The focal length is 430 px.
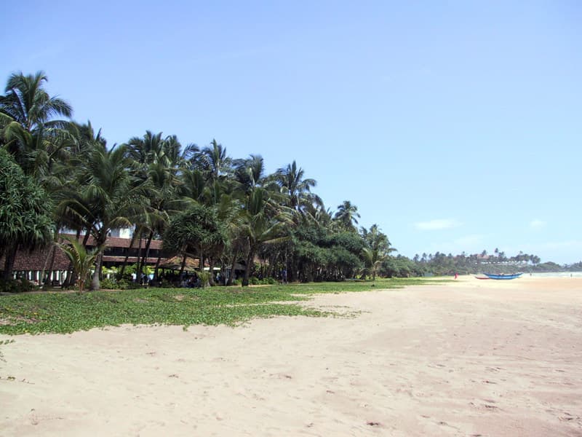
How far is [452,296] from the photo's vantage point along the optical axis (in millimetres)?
25797

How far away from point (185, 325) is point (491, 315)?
11.5 meters

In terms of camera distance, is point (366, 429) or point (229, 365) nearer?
point (366, 429)

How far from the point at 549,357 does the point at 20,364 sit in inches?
382

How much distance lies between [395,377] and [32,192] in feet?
60.7

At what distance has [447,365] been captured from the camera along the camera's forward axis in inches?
313

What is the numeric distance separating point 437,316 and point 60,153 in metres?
23.9

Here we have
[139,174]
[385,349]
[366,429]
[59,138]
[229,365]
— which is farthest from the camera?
[139,174]

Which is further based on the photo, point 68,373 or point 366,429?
point 68,373

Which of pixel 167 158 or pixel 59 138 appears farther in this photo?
pixel 167 158

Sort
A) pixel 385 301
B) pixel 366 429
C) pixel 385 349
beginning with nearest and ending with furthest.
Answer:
pixel 366 429
pixel 385 349
pixel 385 301

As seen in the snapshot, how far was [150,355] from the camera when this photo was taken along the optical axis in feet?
26.5

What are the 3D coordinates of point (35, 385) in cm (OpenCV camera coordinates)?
(-326, 213, 544)

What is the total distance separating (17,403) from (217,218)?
23.7 metres

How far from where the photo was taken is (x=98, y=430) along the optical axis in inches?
165

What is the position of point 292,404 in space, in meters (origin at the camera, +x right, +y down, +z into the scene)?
(0.02, 2.43, 5.57)

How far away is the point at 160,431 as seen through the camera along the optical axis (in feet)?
14.3

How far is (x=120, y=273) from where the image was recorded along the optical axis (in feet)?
102

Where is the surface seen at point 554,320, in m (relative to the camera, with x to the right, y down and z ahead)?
(9.01, 3.49, 14.56)

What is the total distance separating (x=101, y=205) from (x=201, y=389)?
19757mm

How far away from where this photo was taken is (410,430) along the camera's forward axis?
4.87m

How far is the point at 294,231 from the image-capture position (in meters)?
46.5

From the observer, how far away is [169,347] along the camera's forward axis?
8.80 metres
